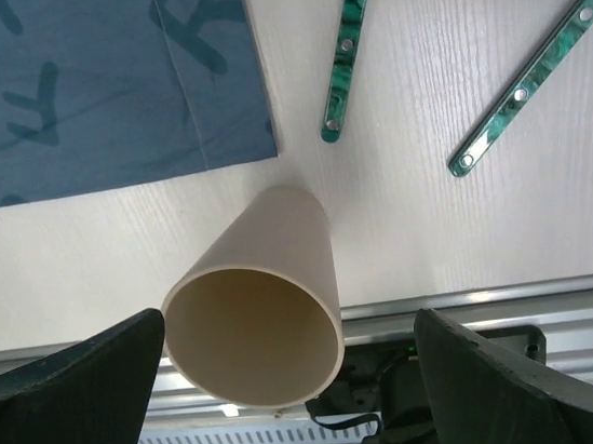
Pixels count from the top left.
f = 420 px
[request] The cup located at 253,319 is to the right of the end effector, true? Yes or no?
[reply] No
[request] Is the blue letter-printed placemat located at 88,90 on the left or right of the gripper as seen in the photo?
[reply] left
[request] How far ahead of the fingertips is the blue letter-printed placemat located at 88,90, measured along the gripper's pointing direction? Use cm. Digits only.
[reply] 17.1
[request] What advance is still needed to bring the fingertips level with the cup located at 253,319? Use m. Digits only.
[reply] 0.051
